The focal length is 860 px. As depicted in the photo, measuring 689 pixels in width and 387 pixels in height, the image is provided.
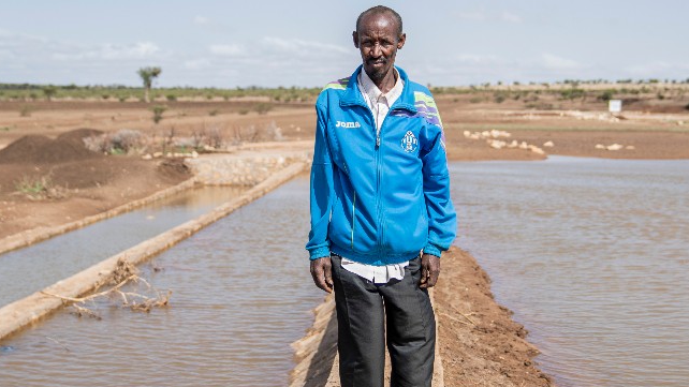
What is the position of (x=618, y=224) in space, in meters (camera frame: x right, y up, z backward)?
(4.96, -0.56, -15.36)

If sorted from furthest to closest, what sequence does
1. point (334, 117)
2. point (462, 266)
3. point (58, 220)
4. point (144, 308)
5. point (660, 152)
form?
point (660, 152), point (58, 220), point (462, 266), point (144, 308), point (334, 117)

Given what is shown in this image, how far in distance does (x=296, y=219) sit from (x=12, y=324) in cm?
815

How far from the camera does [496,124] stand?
154ft

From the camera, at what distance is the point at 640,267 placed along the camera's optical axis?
11.5 m

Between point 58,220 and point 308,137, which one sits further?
point 308,137

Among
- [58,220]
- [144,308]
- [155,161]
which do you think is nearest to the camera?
[144,308]

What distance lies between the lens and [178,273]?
11.2 metres

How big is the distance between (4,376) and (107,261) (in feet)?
13.1

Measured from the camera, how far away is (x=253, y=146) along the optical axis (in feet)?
104

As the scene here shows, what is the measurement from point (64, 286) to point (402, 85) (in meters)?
7.33

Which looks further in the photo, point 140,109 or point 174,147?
point 140,109

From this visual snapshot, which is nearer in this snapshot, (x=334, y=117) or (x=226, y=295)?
(x=334, y=117)

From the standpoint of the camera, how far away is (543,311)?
935 cm

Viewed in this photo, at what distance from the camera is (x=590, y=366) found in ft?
24.2

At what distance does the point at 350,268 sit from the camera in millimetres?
3350

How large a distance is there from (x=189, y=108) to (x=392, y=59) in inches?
2451

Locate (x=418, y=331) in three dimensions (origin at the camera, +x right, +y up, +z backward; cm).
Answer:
(30, -56, -344)

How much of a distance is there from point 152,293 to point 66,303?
99 centimetres

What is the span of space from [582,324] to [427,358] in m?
5.69

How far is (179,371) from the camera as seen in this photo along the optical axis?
721 centimetres

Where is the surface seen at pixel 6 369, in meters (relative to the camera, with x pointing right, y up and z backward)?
(-2.82, -1.47, -7.29)

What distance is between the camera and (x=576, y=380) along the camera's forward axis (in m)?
7.01
